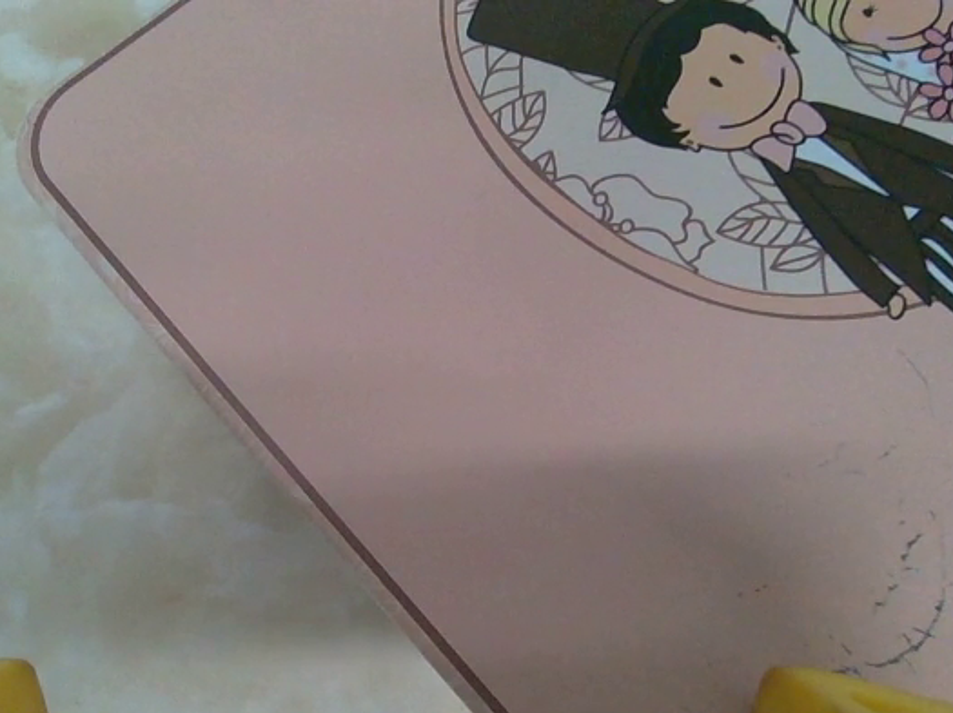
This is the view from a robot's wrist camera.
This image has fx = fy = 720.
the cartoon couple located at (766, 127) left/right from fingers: Right by 0.054 m.
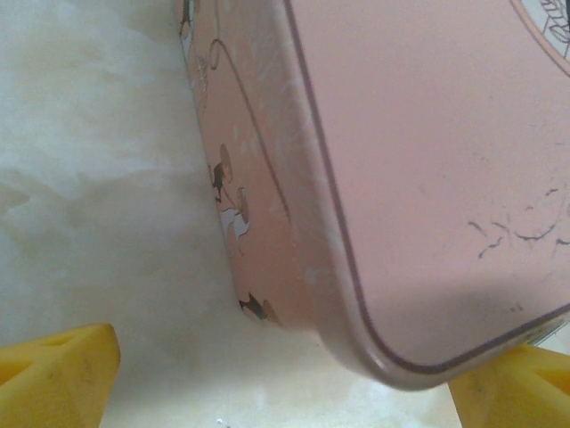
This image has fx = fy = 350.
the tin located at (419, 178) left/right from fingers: Right by 0.025 m.
